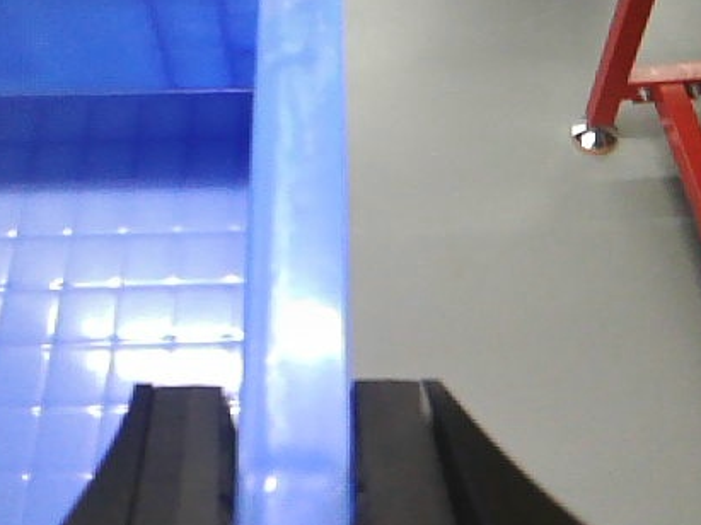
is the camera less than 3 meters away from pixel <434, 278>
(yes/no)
Yes.
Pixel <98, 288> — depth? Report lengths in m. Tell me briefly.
About 0.296 meters.
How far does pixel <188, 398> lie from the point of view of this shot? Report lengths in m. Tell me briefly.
Close to 0.104 meters.
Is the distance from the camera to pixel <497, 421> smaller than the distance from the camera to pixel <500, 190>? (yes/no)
Yes.
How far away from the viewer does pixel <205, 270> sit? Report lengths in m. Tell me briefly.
0.317 meters or so.
